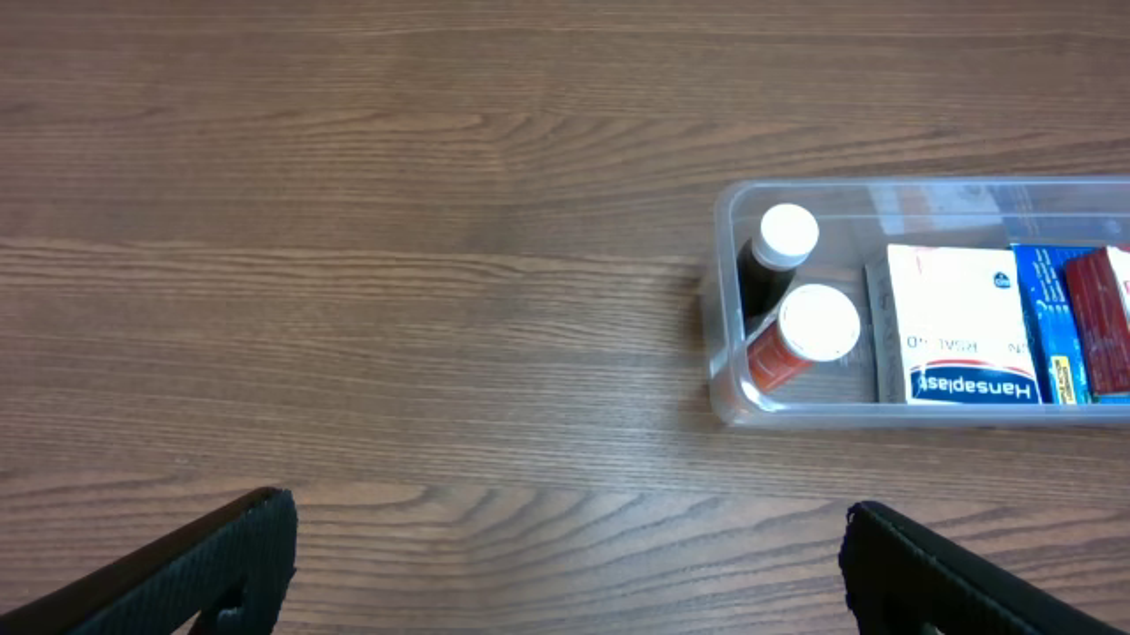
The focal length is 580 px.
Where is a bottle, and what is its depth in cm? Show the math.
Location: (774, 253)
Endpoints: (740, 249), (789, 280)
Apparent size = √((789 − 740)² + (280 − 249)²) = 58 px
Real size ≈ 3.1 cm
Depth = focal length × real size / apparent size = 580 × 3.1 / 58 = 31.0 cm
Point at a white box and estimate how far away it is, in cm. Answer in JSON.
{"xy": [943, 290], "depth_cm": 35.6}
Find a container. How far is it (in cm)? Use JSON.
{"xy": [936, 212], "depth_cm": 34.2}
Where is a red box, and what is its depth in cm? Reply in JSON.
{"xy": [1100, 270], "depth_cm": 33.8}
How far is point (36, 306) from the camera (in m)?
0.399
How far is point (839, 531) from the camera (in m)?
0.350
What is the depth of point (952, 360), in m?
0.342
